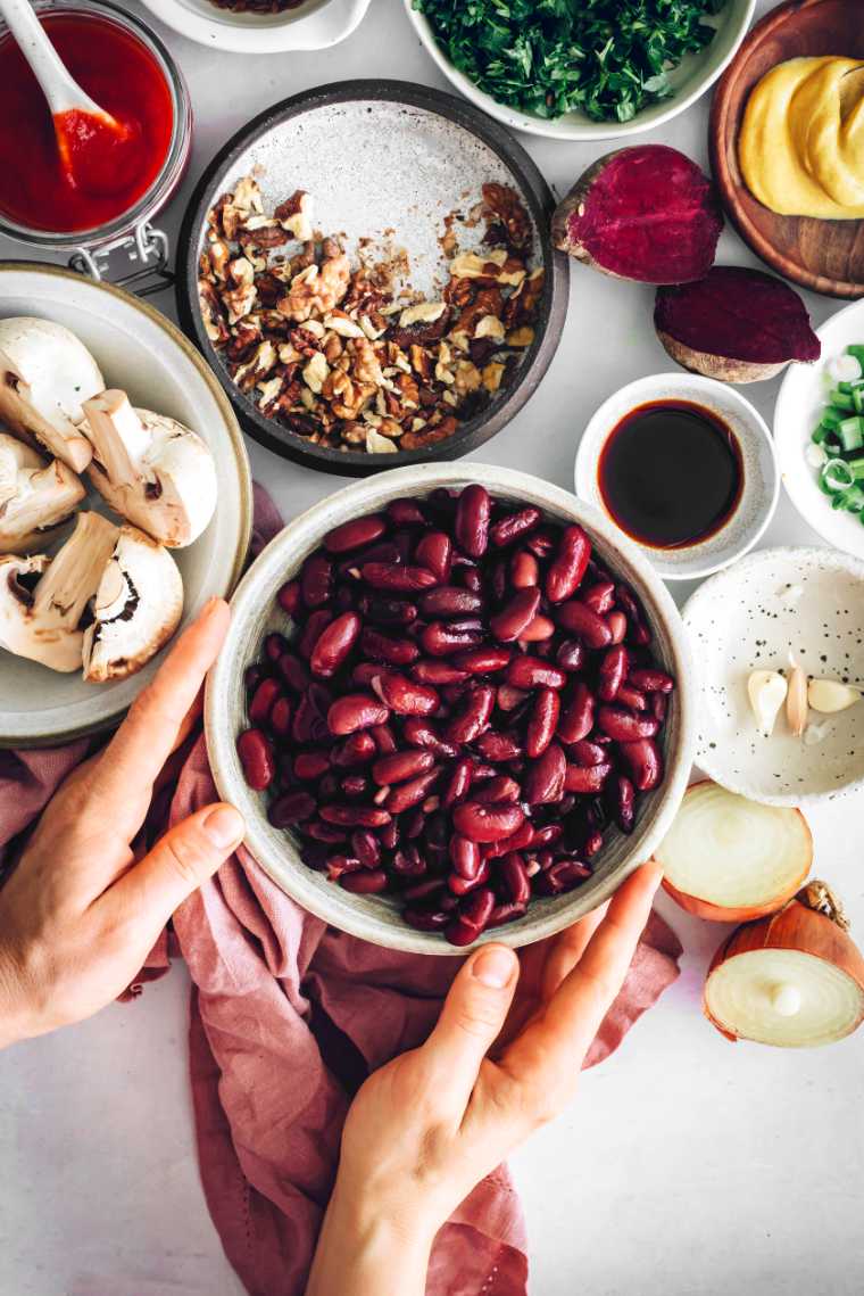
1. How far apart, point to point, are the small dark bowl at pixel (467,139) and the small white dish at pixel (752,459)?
17.2 cm
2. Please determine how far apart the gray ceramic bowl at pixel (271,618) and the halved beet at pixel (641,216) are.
21.3 cm
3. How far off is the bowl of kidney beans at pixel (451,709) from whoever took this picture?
53.3 cm
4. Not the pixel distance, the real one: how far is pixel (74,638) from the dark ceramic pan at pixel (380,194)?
22.0 cm
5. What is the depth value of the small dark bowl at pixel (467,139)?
58.5 cm
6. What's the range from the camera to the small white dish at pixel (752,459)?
59.9 cm
